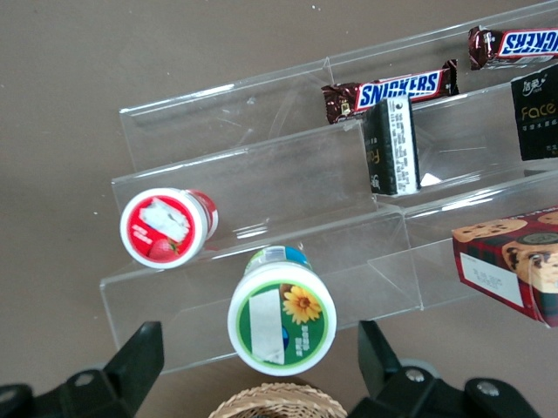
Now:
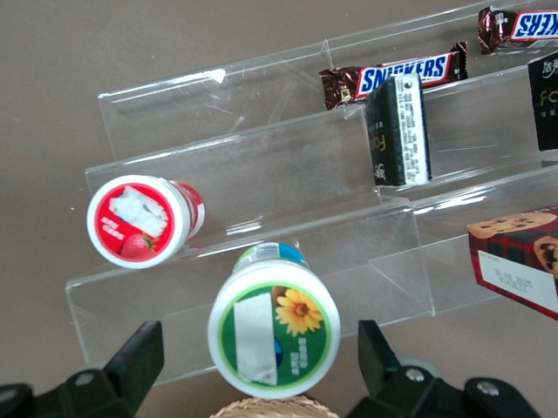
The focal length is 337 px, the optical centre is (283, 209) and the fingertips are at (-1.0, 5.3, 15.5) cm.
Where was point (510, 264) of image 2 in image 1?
[485, 265]
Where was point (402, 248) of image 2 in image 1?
[394, 250]
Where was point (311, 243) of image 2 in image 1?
[313, 246]
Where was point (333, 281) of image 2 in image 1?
[332, 280]
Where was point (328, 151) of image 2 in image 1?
[329, 161]
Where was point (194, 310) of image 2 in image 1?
[212, 304]
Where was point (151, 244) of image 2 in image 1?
[175, 247]
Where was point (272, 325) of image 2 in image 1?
[280, 315]
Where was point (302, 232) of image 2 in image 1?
[306, 237]
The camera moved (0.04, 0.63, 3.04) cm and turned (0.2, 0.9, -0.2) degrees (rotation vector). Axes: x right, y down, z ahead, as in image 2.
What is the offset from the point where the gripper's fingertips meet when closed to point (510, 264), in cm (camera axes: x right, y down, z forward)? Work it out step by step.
Match in image 1: (485, 265)
Lens distortion: small
Corrected for the turn = (485, 265) rotated by (-0.2, -0.9, 0.2) degrees = (478, 266)
Shift in x = 478 - 510 = -32 px
Pixels from centre = 478 - 283 = 195 px
Depth = (focal length × move right - pixels from centre × move ahead) / shift = (337 × 0.04 - 195 × 3.04) / (-32) = (13.48 - 592.8) / (-32) = -579.32 / (-32) = 18.1 cm
Right of the camera ≈ 12.4 cm
Down from the camera ≈ 3.0 cm
From the fingertips = (right, down, depth) - fingertips = (12.4, 3.0, 18.1) - (-1.0, 5.3, 15.5) = (13.4, -2.3, 2.6) cm
Would the fingertips close on that exact spot? no
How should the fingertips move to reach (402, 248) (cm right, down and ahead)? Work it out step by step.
Match in image 1: (394, 250)
Lens distortion: small
Corrected for the turn = (394, 250) rotated by (-0.2, -0.9, 0.2) degrees = (388, 251)
Shift in x = 388 - 402 = -14 px
Pixels from centre = 388 - 283 = 105 px
Depth = (focal length × move right - pixels from centre × move ahead) / shift = (337 × 0.04 - 105 × 3.04) / (-14) = (13.48 - 319.2) / (-14) = -305.72 / (-14) = 21.8 cm
Right of the camera = (x - centre x) × depth / focal length = (402 - 283) × 21.8 / 337 = 7.7 cm
Down from the camera = (y - centre y) × depth / focal length = (248 - 209) × 21.8 / 337 = 2.5 cm
From the fingertips = (right, down, depth) - fingertips = (7.7, 2.5, 21.8) - (-1.0, 5.3, 15.5) = (8.7, -2.8, 6.3) cm
Would the fingertips close on that exact spot? no
